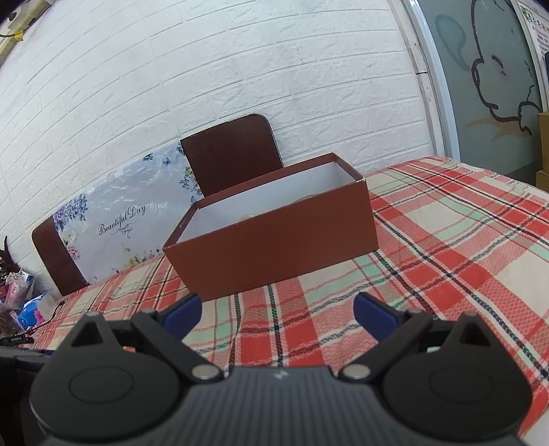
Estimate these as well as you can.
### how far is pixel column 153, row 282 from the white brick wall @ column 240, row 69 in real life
Approximately 526 mm

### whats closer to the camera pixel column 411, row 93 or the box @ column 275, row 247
The box @ column 275, row 247

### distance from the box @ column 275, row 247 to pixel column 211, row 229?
Approximately 222 mm

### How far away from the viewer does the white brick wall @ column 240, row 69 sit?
Approximately 518 mm

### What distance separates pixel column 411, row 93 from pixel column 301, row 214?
Approximately 604 mm

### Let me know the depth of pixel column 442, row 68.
Approximately 527 mm

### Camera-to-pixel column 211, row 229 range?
Approximately 500 mm

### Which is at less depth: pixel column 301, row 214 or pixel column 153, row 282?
Pixel column 301, row 214

